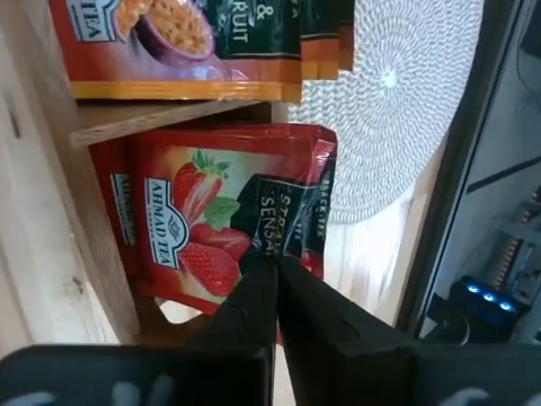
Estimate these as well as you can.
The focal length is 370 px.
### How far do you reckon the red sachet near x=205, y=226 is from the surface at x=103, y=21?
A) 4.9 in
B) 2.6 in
B) 2.6 in

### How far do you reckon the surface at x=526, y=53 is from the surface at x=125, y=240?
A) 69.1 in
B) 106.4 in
B) 106.4 in

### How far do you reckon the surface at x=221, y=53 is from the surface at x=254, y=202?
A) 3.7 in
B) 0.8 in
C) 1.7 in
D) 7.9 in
C) 1.7 in

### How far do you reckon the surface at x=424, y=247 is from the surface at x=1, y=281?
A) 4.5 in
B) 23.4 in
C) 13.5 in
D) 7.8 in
C) 13.5 in

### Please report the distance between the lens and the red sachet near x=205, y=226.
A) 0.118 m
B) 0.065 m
A) 0.118 m

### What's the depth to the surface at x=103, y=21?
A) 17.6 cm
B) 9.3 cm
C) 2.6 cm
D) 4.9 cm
B) 9.3 cm

